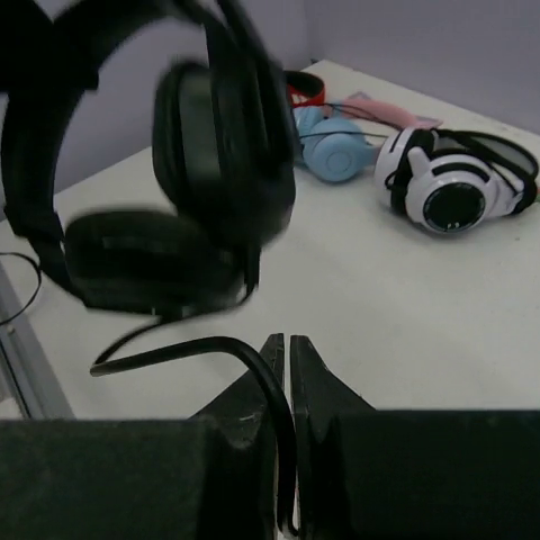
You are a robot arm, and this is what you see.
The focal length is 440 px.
The headphones at (224, 123) lies roughly 97 mm from the fingertips.
